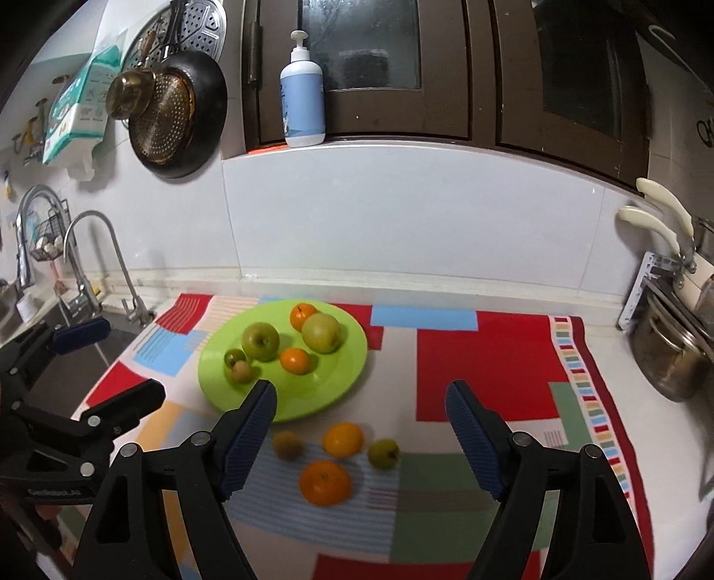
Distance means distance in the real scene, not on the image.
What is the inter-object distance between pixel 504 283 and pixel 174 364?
0.506 m

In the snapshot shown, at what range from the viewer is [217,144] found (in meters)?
0.321

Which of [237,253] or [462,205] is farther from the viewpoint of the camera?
[237,253]

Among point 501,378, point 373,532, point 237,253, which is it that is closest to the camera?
point 373,532

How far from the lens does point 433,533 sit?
0.525 feet

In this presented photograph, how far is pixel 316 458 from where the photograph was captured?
0.743ft

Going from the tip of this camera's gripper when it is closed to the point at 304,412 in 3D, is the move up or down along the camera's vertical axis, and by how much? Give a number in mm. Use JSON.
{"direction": "down", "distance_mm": 67}

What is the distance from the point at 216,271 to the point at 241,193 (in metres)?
0.160

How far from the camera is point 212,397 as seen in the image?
26.0cm

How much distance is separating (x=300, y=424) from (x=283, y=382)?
0.060 meters

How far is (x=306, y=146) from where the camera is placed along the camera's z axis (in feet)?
1.087

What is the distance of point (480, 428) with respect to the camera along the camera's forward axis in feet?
0.256

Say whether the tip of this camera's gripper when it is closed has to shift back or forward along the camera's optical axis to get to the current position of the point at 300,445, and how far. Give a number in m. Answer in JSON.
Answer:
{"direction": "forward", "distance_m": 0.092}

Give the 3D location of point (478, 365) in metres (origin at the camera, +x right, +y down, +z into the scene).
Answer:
(0.147, 0.074, 0.317)

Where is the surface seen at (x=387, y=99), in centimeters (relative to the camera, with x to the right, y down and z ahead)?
(3.9, -30.5, 32.0)

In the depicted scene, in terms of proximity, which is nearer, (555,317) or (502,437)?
(502,437)

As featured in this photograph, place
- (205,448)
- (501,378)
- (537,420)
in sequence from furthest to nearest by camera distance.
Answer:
(501,378) > (537,420) > (205,448)

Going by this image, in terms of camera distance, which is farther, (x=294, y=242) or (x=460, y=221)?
(x=294, y=242)

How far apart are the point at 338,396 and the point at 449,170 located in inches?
11.86

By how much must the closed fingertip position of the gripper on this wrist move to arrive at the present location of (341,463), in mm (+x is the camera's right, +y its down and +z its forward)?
(-19, 107, 93)

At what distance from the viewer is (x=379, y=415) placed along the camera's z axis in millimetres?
270

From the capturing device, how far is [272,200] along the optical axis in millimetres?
366

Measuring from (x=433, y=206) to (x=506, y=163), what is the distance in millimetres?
121

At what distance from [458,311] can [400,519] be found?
296mm

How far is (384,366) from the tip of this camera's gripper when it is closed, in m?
0.205

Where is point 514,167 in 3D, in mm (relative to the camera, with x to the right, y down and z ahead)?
(202, -183, 288)

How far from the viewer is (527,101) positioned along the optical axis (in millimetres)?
272
